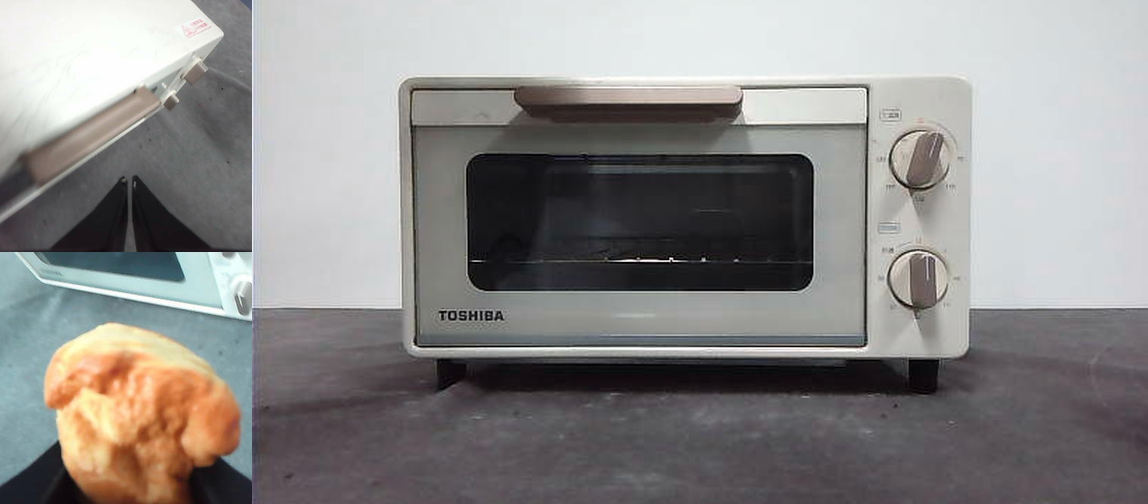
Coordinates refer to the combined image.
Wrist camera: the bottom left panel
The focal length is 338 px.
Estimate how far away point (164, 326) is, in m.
0.421
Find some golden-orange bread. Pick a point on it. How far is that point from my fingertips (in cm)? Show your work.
Where the fingertips would meet: at (129, 428), depth: about 12.3 cm
Golden-orange bread: at (140, 419), depth: about 7.6 cm
Ahead = object depth - fingertip depth = 7.6 - 12.3 = -4.7 cm
Right of the fingertips: about 0.2 cm
Down from the fingertips: about -1.3 cm
Distance = sqrt(ahead^2 + right^2 + down^2) = sqrt((-4.7)^2 + 0.2^2 + (-1.3)^2) = 4.9 cm
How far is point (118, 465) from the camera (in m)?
0.074
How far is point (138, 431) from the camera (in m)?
0.076
